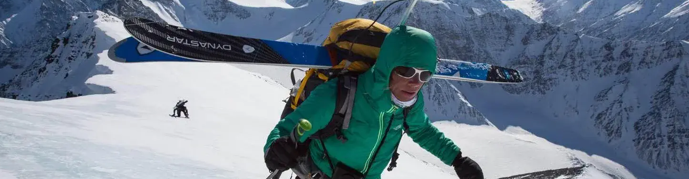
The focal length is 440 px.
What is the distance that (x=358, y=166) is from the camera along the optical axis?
11.9 feet

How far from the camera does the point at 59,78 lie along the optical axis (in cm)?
5361

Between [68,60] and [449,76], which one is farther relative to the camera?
[68,60]

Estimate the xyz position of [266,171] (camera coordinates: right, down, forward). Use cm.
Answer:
(-143, 151, 793)

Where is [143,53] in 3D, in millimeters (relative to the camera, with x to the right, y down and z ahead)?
(-2007, -356, 4327)

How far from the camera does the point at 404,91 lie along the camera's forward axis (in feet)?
11.0

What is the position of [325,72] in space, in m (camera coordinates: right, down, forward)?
(-0.18, -0.15, 3.96)

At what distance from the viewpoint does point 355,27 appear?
3940mm

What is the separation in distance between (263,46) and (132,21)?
1.33 m

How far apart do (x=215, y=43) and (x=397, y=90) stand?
210 centimetres

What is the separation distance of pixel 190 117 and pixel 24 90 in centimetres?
5153

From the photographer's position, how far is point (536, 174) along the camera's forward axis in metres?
54.2

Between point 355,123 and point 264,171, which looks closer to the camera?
point 355,123

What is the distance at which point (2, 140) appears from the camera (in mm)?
6251

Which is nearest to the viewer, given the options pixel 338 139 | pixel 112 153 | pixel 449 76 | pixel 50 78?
pixel 338 139

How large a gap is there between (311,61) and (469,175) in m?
1.76

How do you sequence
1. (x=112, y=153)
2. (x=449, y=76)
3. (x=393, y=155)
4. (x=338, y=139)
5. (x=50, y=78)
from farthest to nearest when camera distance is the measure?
(x=50, y=78), (x=112, y=153), (x=449, y=76), (x=393, y=155), (x=338, y=139)

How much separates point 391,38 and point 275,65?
5.59ft

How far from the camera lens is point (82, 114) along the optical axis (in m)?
11.7

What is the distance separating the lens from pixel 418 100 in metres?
3.98

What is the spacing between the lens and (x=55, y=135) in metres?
7.47

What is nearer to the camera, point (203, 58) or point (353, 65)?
point (353, 65)

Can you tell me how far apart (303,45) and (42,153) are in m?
4.28
